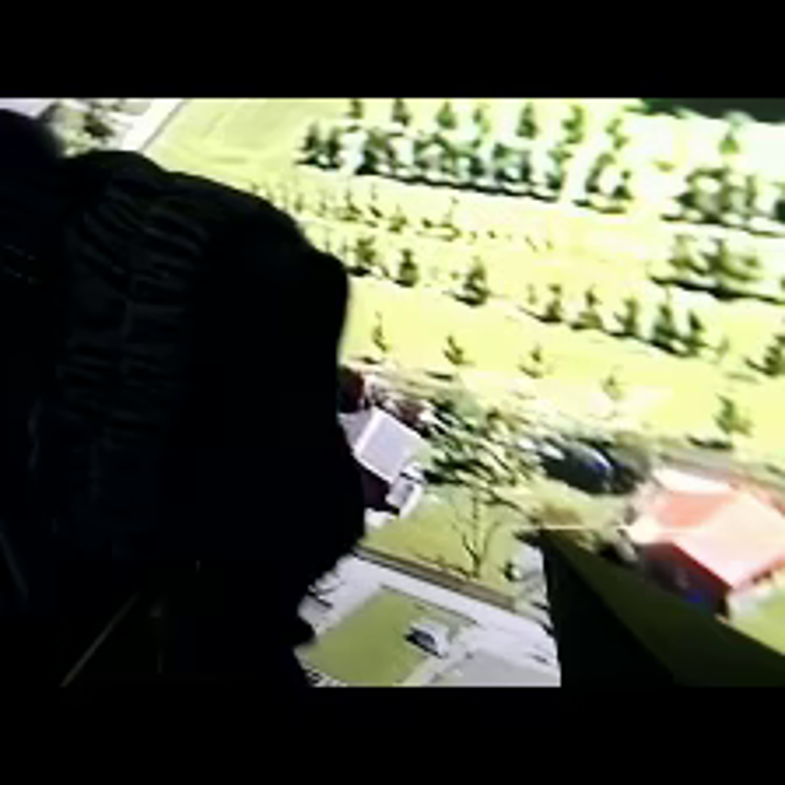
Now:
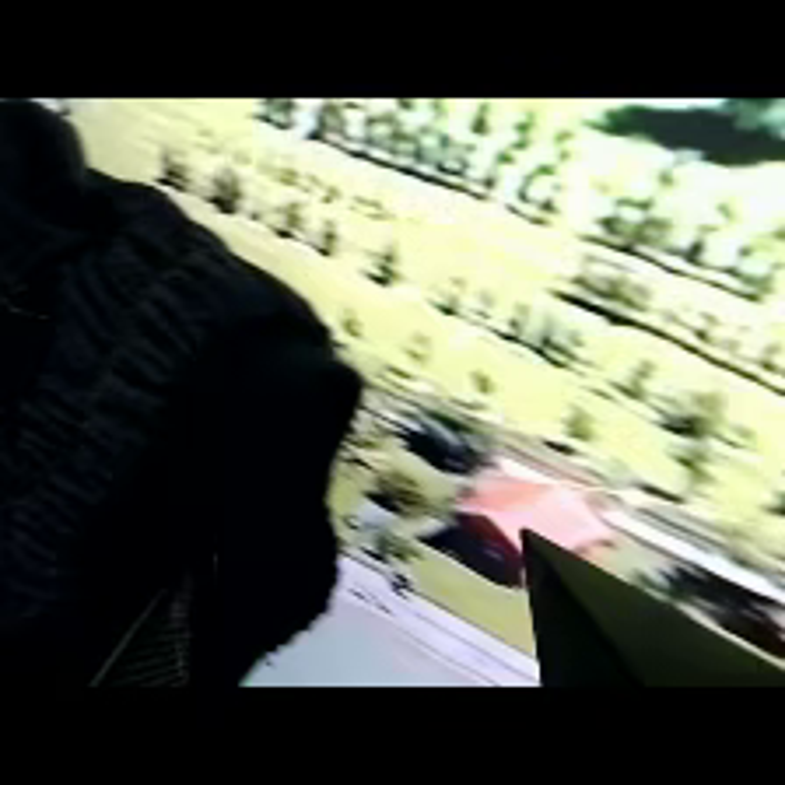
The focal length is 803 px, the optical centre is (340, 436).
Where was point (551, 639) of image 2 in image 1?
on the gripper
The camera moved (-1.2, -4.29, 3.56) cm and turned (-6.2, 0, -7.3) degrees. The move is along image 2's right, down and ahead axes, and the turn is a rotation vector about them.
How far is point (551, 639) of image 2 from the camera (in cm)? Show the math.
In image 1: it moves with the camera, so can't triangulate
Estimated depth ≈ 10.5 cm
